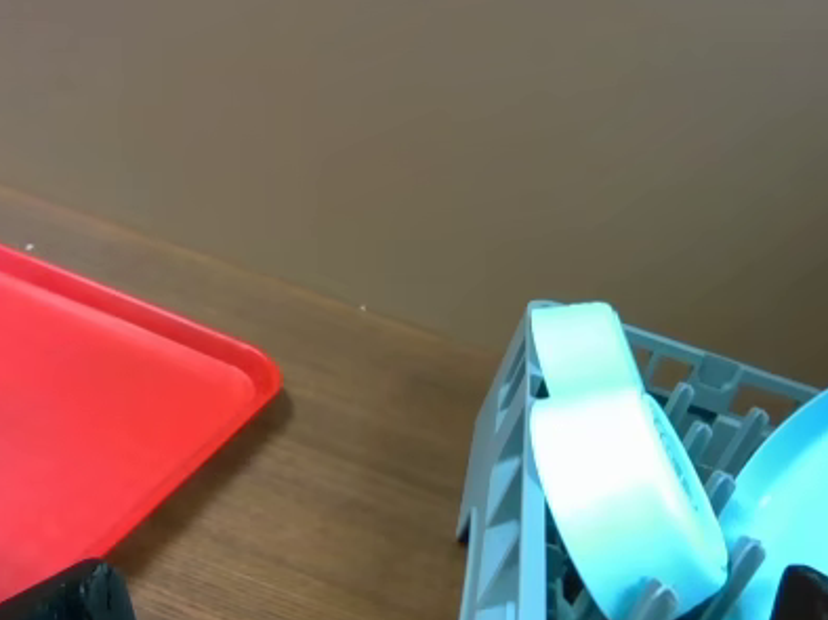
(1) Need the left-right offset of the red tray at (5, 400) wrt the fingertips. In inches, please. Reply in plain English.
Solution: Estimate: 9.8 in to the left.
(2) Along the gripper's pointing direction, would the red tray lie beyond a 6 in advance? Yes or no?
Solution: Yes
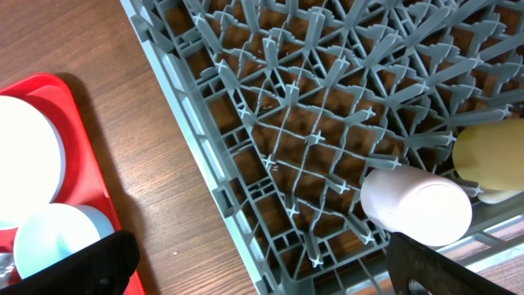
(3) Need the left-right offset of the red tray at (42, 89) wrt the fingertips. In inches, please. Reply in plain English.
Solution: Estimate: 12.4 in to the left.
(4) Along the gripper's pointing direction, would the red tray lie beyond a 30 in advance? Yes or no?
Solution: No
